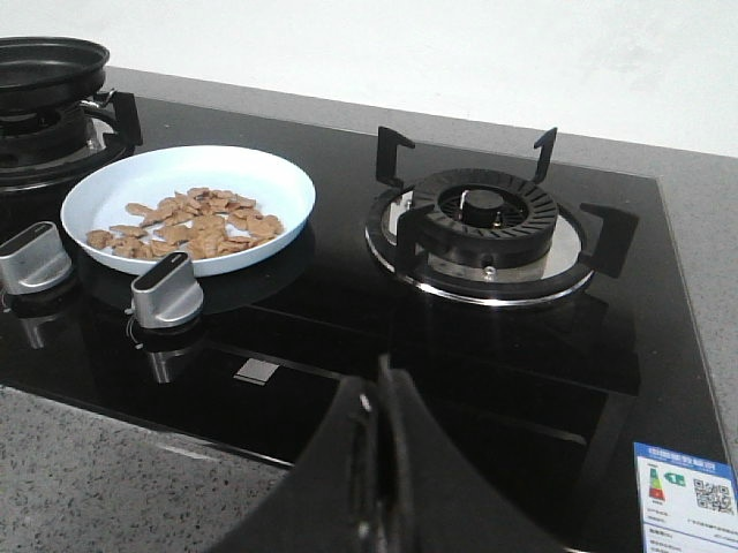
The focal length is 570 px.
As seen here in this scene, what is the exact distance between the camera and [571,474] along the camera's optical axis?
0.275 m

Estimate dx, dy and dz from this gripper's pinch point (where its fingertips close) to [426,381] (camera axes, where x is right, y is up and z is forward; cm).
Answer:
(3.1, -3.5, 20.3)

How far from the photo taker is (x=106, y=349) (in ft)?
1.082

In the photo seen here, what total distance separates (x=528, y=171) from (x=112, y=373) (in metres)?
0.419

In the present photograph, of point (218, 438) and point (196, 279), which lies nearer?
point (218, 438)

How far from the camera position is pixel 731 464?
0.924 ft

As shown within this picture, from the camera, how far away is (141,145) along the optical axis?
560 mm

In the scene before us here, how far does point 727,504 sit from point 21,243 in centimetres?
40.4

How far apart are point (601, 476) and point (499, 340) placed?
99 millimetres

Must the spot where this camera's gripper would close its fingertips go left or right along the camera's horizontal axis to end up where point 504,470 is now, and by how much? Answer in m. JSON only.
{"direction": "right", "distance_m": 0.064}

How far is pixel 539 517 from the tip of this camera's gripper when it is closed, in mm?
178

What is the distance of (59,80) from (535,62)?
0.474 meters

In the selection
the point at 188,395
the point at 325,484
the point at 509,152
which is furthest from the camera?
the point at 509,152

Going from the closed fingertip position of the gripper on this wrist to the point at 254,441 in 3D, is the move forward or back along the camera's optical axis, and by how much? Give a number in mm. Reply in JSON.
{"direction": "forward", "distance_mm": 166}

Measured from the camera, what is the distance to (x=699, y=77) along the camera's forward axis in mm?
596

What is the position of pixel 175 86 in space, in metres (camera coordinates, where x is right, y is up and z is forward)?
(-0.239, 0.223, 0.722)

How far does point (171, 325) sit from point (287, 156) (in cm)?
27.5

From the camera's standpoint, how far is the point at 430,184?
0.450 meters

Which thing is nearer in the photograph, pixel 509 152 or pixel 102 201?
pixel 102 201

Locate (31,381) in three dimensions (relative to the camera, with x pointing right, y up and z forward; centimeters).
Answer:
(-18.0, -6.4, 30.9)

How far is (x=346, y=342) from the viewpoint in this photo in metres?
0.343

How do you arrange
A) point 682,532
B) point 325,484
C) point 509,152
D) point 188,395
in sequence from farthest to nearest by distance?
1. point 509,152
2. point 188,395
3. point 682,532
4. point 325,484

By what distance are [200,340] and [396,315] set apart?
122 mm

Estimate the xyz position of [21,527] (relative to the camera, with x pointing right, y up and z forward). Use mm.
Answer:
(-148, -114, 246)

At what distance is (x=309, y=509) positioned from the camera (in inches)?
2.74

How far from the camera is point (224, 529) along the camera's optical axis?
251 mm
